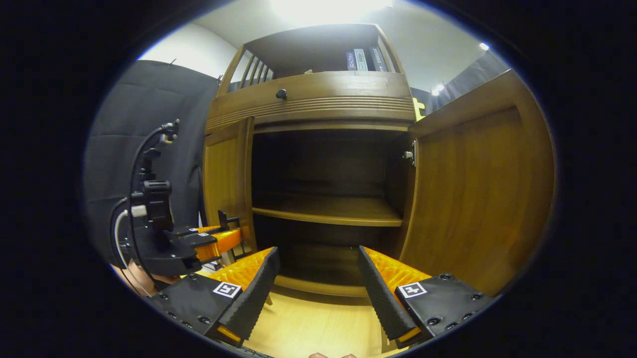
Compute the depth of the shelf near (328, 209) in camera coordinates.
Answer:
Approx. 42.3 cm
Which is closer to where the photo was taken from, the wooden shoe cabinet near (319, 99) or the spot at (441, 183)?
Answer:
The spot at (441, 183)
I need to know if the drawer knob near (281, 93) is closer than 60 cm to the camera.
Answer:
Yes
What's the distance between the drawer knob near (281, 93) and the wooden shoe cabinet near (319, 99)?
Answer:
Approx. 8.7 cm
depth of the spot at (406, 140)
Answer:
Approx. 29.8 cm
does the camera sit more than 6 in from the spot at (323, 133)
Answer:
Yes
